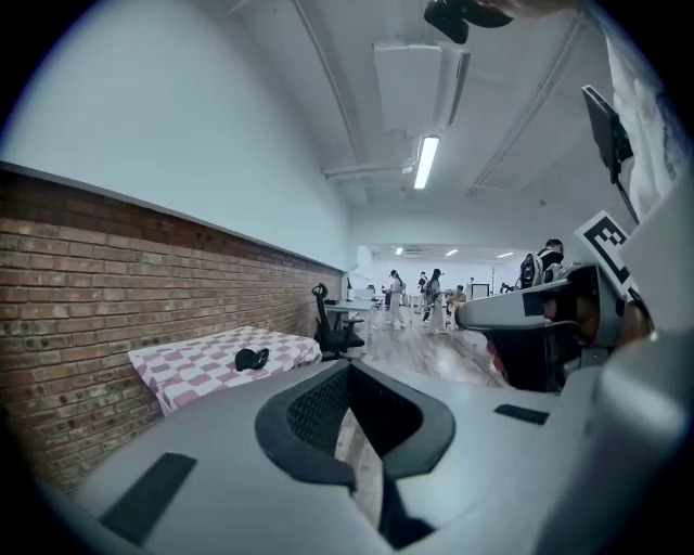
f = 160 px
> hey which is further back, the case at 251,359 or the point at 365,242
1. the point at 365,242
2. the case at 251,359
1
> What depth would a depth sensor at the camera report for the point at 309,169?
1. 1.78m
2. 2.68m
3. 1.18m
1
> Please compute the straight-line distance between the point at 400,349 and the point at 473,185.
1. 2.15m
2. 3.49m
2
> Estimate how far from the lens the point at 473,185 is.
1. 1.33m
2. 2.54m
2
> Checking: how far is the point at 400,349 from my camera right now?
1. 8.62m
2. 2.67m
3. 4.80m
2
> The point at 393,327 — depth?
1. 12.42m
2. 4.09m
3. 7.13m
2
> Can you estimate how far the case at 251,359 is from the point at 393,327?
1. 0.80m
2. 3.93m
3. 2.31m
4. 1.35m
2
